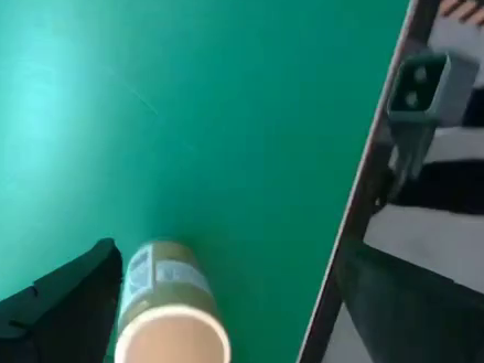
Depth-wise, along the approach, the round tan-topped jar at (171, 324) lies in front of the fingers by 4.5 cm.
Centering the tool tip on the round tan-topped jar at (171, 324) calls for a sideways translation of 2.2 cm left.
